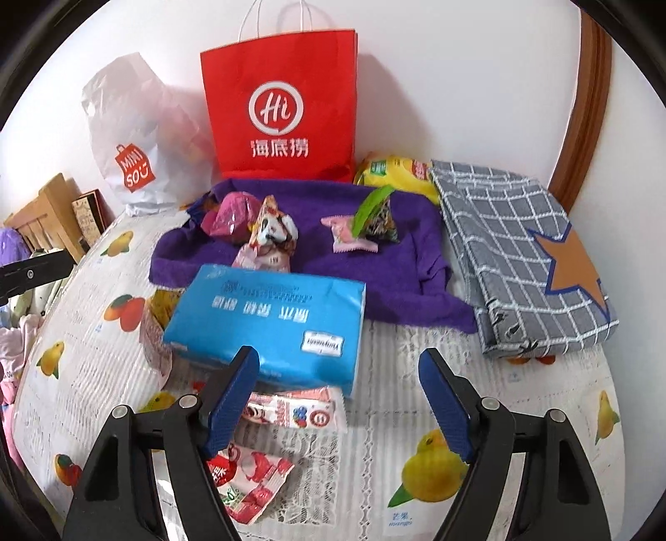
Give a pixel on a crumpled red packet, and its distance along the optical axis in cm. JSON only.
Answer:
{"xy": [246, 479], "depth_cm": 13.0}

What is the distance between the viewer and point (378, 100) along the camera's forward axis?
362 millimetres

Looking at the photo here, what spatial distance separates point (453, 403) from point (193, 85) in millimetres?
592

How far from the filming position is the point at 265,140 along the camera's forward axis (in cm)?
33.6

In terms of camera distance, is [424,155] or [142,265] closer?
[142,265]

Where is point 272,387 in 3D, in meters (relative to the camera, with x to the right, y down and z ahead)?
(-0.049, 0.078, 0.175)

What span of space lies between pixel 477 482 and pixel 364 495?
14.7cm

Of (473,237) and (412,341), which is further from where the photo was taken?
(473,237)

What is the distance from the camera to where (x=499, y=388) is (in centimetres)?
19.3

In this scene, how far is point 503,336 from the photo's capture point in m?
0.191

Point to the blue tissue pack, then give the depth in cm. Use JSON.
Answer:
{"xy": [267, 321], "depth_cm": 17.6}

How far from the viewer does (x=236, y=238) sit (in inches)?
11.61

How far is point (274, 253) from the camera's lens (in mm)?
256

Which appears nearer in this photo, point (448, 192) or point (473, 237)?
point (473, 237)

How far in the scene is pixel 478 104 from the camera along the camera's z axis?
1.086ft

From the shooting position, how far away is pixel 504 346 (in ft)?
0.614

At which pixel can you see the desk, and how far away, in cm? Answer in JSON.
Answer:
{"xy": [375, 416], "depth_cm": 18.5}

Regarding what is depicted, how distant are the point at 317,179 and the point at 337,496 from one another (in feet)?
1.294

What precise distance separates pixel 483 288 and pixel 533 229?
210 millimetres

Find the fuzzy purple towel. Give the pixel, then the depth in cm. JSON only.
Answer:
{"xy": [396, 266], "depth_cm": 29.0}

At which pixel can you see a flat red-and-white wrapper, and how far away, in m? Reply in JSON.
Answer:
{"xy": [291, 412], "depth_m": 0.162}

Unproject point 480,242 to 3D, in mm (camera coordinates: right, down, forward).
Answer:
(160, -45, 253)
